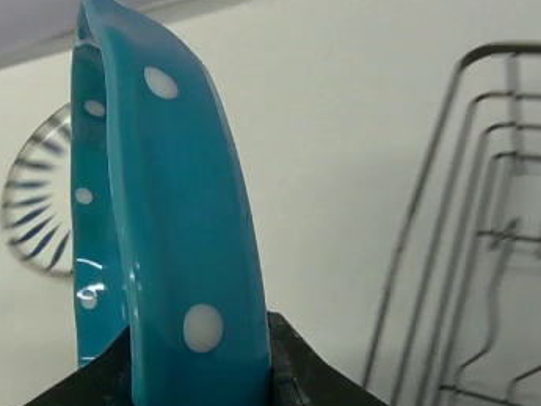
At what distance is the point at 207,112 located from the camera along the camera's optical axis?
0.377 ft

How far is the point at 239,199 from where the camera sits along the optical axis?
0.358 ft

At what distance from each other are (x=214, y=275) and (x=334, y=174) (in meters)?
0.418

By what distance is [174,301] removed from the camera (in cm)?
9.6

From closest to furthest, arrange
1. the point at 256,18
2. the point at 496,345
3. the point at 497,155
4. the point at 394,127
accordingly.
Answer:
the point at 496,345 < the point at 497,155 < the point at 394,127 < the point at 256,18

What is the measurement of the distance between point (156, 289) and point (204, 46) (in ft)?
1.845

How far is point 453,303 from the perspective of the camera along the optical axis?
436 mm

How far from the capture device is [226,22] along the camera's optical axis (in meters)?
0.633

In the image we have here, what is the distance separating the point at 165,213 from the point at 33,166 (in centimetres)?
56.5

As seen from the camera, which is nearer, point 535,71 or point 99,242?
point 99,242

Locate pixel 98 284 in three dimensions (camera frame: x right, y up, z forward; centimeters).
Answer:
(-6.8, -3.2, 23.8)

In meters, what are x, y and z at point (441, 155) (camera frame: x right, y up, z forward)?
(0.130, 0.036, 0.491)

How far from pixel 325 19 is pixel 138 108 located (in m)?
0.513

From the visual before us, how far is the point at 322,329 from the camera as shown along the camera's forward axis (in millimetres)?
456

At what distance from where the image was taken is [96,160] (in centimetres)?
23.4

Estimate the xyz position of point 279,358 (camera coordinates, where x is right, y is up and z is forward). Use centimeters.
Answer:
(0.2, -2.7, 10.9)

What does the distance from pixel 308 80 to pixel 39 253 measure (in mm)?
295

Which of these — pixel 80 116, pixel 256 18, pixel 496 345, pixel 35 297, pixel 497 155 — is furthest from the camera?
pixel 256 18

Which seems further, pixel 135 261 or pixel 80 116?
pixel 80 116

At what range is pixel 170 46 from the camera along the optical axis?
12.5cm

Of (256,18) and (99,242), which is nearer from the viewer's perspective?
(99,242)

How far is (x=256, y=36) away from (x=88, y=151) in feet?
1.339

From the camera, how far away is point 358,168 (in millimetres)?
508
